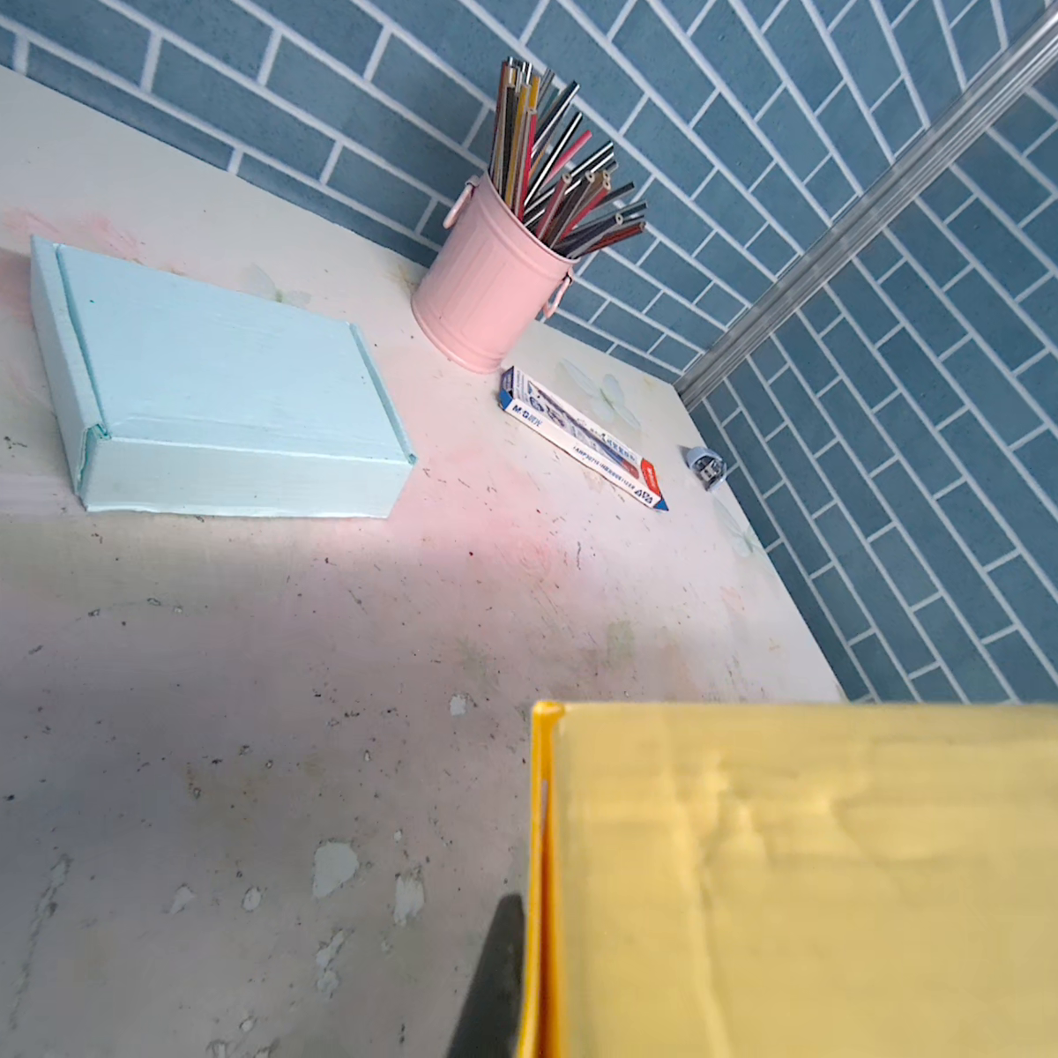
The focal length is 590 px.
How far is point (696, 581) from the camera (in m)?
0.592
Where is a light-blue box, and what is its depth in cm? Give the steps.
Pixel: (220, 394)
Edges: (218, 514), (226, 290)
Size in pixels = sqrt((226 - 218)^2 + (514 - 290)^2) = 224 px
Real size: about 11.4 cm
Distance = focal length * real size / size in pixels = 590 * 11.4 / 224 = 30.0 cm
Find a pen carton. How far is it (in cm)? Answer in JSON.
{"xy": [532, 402], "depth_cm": 52.5}
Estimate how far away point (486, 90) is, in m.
0.486
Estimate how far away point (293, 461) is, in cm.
29.1
